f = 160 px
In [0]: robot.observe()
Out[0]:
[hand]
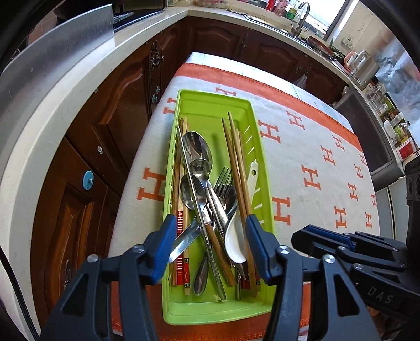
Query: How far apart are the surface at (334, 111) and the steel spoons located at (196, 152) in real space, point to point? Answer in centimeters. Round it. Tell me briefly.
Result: Around 60 centimetres.
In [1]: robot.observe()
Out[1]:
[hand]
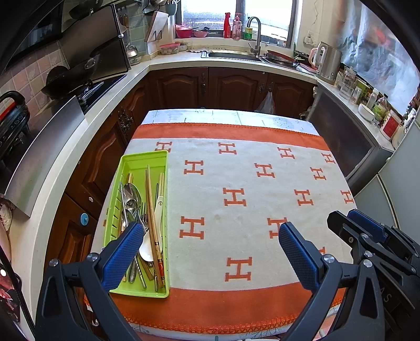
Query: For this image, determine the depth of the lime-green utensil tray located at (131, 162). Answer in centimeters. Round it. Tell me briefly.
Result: Roughly 36 centimetres.
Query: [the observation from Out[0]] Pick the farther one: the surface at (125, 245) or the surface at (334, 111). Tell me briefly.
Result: the surface at (334, 111)
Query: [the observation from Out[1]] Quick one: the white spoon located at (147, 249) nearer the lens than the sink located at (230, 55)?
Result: Yes.
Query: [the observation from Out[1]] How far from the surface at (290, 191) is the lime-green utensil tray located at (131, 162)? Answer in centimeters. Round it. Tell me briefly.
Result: About 39 centimetres apart.
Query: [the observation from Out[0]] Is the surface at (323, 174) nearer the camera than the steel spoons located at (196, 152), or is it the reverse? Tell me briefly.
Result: The steel spoons located at (196, 152), it seems.
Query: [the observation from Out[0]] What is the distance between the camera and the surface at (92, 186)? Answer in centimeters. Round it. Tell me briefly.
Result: The depth is 26 centimetres.
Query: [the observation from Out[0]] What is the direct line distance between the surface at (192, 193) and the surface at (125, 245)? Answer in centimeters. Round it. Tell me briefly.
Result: It comes to 11 centimetres.
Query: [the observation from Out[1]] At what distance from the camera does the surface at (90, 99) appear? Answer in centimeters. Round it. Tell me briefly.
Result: Somewhere near 46 centimetres.
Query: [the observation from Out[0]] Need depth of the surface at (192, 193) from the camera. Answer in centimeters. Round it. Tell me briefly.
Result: 18 centimetres, roughly.
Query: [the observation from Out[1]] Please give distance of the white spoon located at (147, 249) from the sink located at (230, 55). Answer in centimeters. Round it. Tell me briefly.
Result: 126 centimetres
